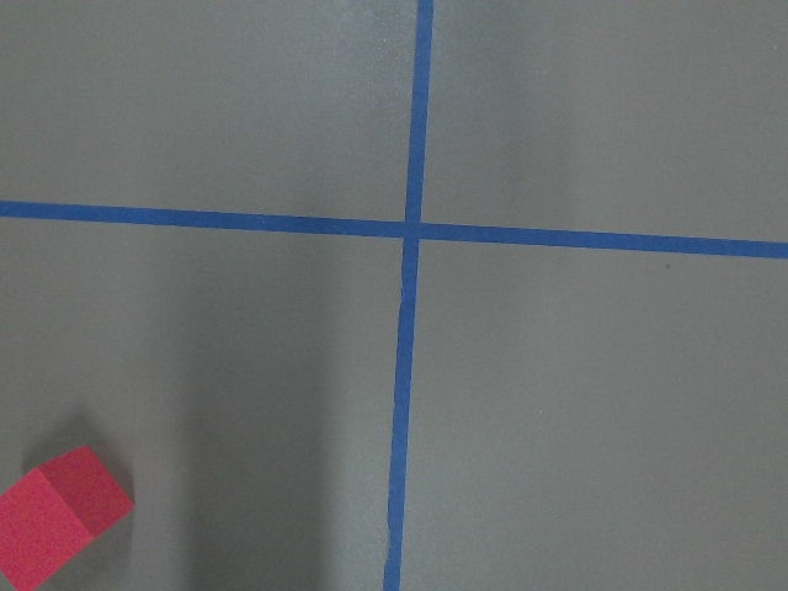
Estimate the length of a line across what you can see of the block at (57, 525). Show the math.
Real size: about 4.9 cm
Endpoints: (21, 480), (78, 550)
Size in pixels = sqrt((78 - 21)^2 + (550 - 480)^2) = 90 px
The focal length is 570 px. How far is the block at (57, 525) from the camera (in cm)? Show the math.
Distance from the camera = focal length * real size / size in pixels = 570 * 4.9 / 90 = 31.0 cm
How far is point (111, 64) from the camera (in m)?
0.35
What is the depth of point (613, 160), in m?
0.35
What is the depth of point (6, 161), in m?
0.35
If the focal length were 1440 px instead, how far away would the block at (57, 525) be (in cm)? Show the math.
Distance from the camera = focal length * real size / size in pixels = 1440 * 4.9 / 90 = 78.4 cm
